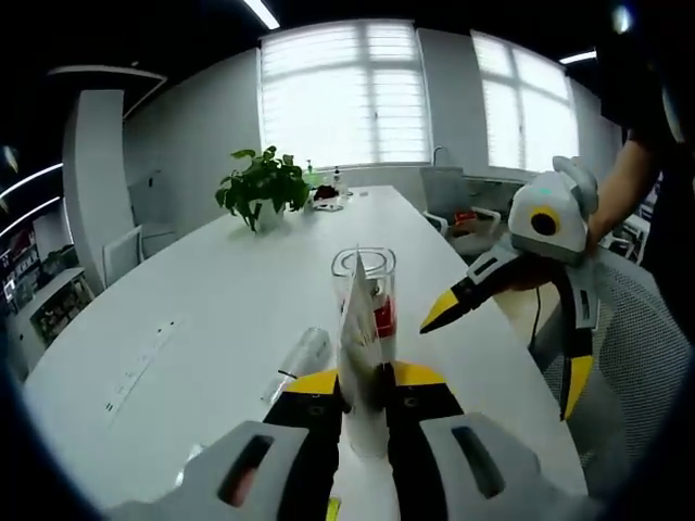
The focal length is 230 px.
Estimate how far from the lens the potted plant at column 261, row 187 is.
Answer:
73 centimetres.
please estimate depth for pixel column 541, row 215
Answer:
13 centimetres.
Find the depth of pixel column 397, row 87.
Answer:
184 centimetres.
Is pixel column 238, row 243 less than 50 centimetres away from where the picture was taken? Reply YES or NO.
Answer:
NO.
